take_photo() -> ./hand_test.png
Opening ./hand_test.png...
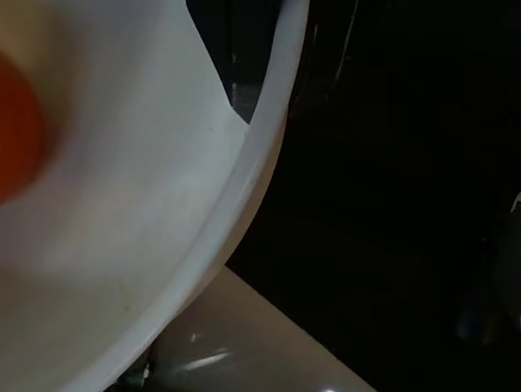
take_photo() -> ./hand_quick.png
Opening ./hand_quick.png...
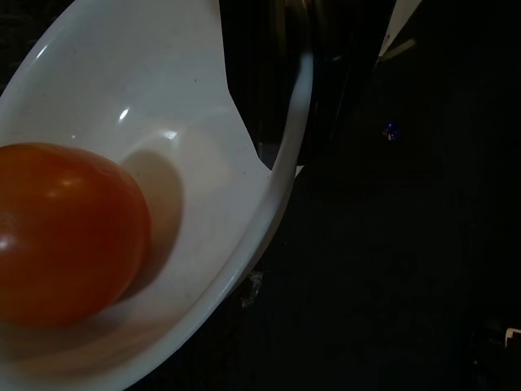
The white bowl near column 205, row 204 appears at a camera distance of 13.3 cm.
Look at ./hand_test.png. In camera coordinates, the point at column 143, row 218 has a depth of 12.0 cm.
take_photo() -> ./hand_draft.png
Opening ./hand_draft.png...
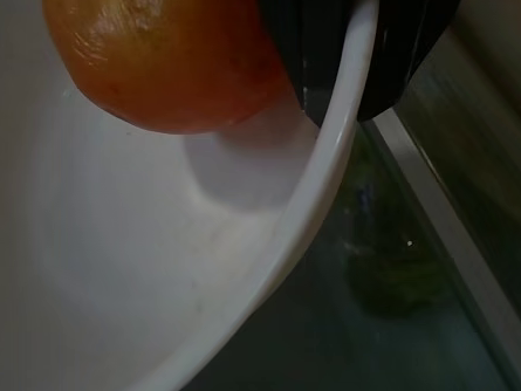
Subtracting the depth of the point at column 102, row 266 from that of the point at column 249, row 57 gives -5.6 cm.
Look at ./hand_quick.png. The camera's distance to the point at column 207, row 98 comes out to 14.7 cm.
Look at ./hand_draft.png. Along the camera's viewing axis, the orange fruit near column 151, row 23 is 9.7 cm out.
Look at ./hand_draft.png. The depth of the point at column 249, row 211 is 13.7 cm.
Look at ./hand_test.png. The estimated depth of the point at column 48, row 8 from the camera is 15.2 cm.
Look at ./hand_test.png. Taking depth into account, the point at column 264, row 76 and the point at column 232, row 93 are 1.0 cm apart.
